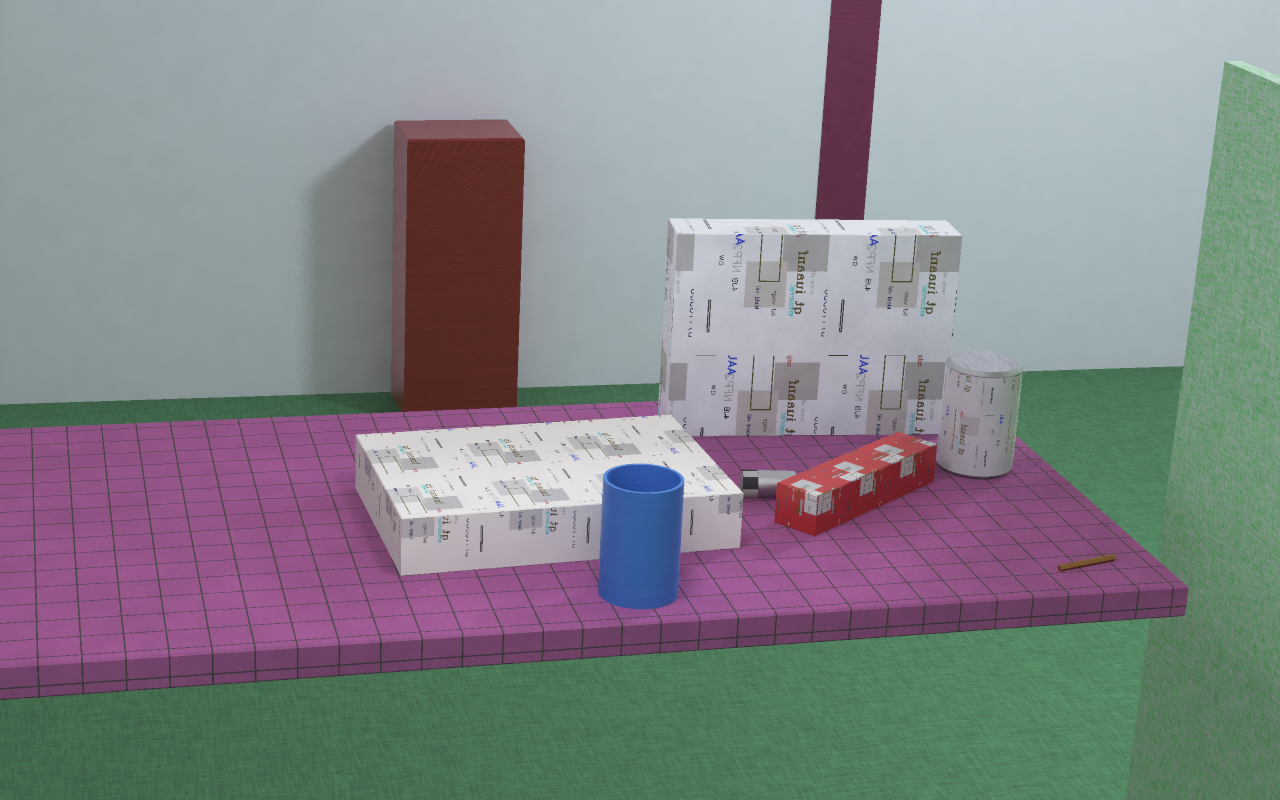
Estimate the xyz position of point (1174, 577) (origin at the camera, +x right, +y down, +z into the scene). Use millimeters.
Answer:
(469, 156, 2015)

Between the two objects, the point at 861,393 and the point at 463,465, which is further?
the point at 861,393

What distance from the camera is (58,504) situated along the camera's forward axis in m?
2.05

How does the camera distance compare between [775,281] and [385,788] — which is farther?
[385,788]

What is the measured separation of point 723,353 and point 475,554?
16.62 inches

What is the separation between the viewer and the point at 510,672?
3.42 metres

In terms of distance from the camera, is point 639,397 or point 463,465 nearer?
point 463,465

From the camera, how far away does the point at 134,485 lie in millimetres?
2101

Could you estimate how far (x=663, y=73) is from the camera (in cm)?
447.3

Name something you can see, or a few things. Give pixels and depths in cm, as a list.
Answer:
- box [854,483]: 209.2 cm
- mug [640,536]: 187.8 cm

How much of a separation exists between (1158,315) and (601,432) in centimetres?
300.4

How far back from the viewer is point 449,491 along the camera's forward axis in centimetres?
198.2

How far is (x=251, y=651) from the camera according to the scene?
1.80m

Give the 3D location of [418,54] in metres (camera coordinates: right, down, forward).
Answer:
(-0.420, -0.655, 4.350)

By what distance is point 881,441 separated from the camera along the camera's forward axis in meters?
2.19

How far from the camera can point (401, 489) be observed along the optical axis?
198.1 cm

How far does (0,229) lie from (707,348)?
7.863 feet

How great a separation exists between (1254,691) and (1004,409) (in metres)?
0.48
